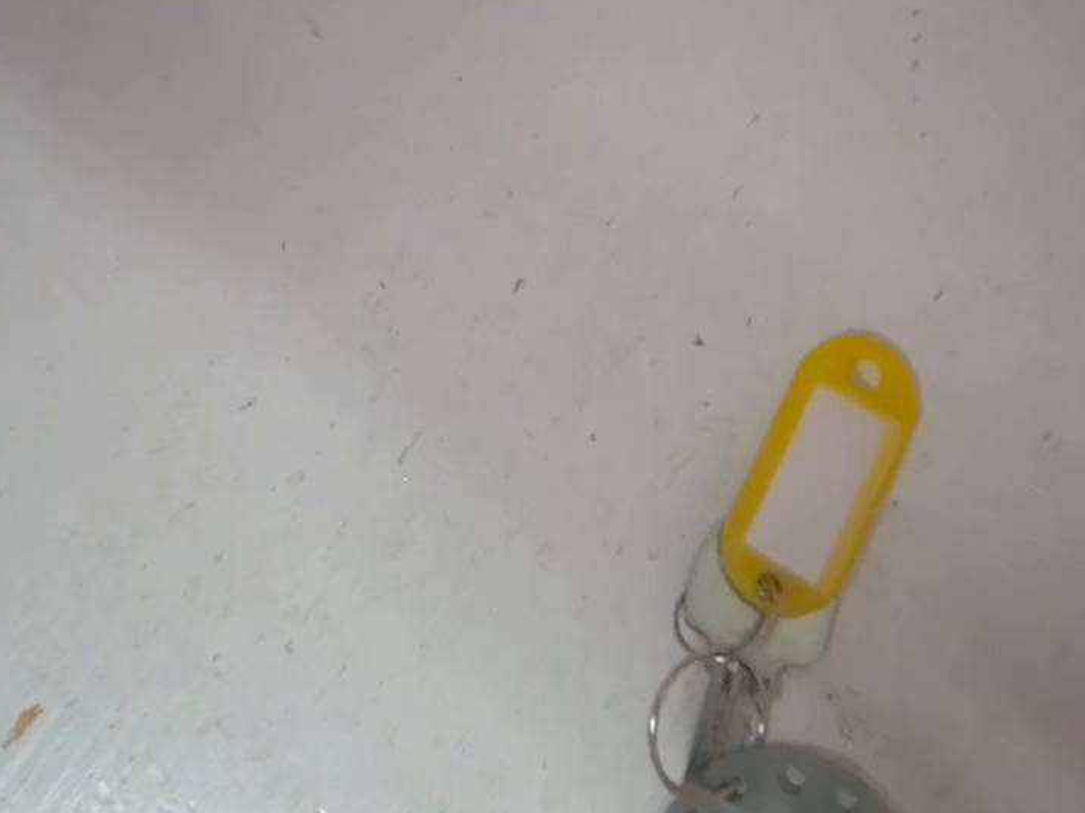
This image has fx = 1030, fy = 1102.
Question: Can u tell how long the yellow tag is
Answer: 5cm.

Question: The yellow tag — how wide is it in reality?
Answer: 2cm.

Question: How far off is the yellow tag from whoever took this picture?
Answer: 18cm.

